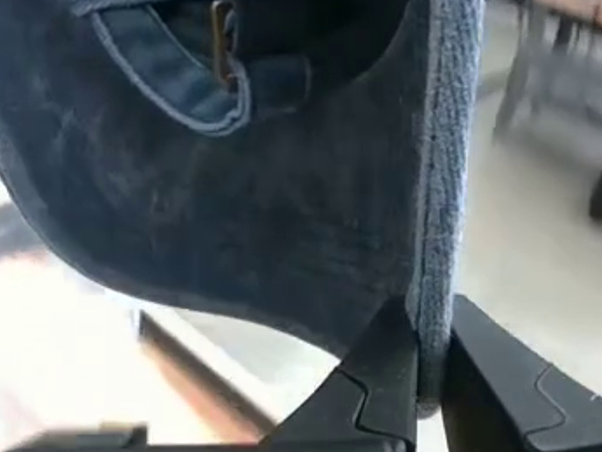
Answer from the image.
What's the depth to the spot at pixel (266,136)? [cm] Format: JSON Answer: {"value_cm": 17.2}
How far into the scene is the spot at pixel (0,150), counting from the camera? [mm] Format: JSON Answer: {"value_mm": 186}
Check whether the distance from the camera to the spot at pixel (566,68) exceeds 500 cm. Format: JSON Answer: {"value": false}
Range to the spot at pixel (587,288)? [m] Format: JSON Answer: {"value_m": 2.140}
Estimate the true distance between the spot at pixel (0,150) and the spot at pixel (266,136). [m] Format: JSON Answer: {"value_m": 0.082}
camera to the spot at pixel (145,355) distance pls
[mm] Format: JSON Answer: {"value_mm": 675}
